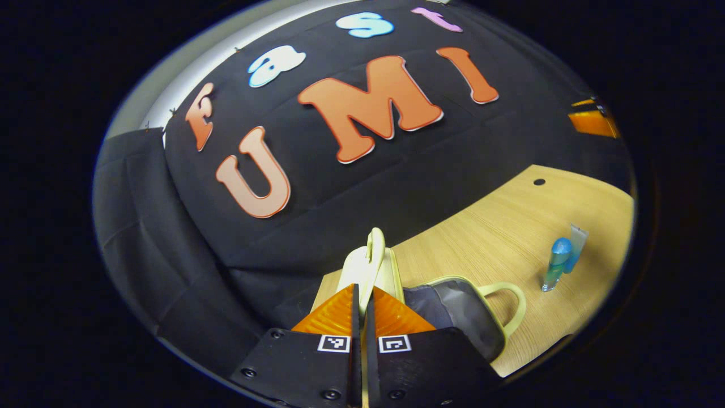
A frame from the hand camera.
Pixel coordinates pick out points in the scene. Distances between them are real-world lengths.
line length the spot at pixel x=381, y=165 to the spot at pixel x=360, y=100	22 centimeters
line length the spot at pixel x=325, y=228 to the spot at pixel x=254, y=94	58 centimeters
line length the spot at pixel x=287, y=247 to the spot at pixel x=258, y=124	50 centimeters
